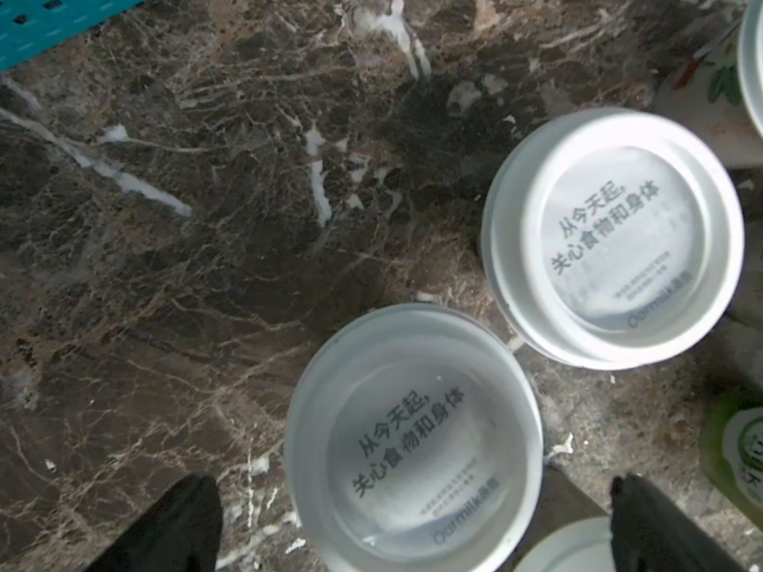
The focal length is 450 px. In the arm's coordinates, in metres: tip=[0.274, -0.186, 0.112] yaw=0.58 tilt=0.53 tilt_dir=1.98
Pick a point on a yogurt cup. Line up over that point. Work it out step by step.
Yogurt cup: at (414, 426)
Spot straight below the gripper: (406, 454)
Gap right in the image ≈ 0.002 m
Gap up in the image ≈ 0.006 m
Image right, in the arm's axes = (cos(yaw), sin(yaw)) = (cos(0.58), sin(0.58)) = (0.836, 0.548)
Image up, in the arm's axes = (-sin(yaw), cos(yaw)) = (-0.548, 0.836)
Move = gap right * image right + gap up * image up = 0.002 * (0.836, 0.548) + 0.006 * (-0.548, 0.836) = (-0.002, 0.006) m
Goal = tip + move = (0.274, -0.186) + (-0.002, 0.006) = (0.272, -0.180) m
Length of the move = sqrt((-0.002)^2 + 0.006^2) = 0.006 m
Lined up before moving (within 0.02 m)? 0.006 < 0.02, so yes
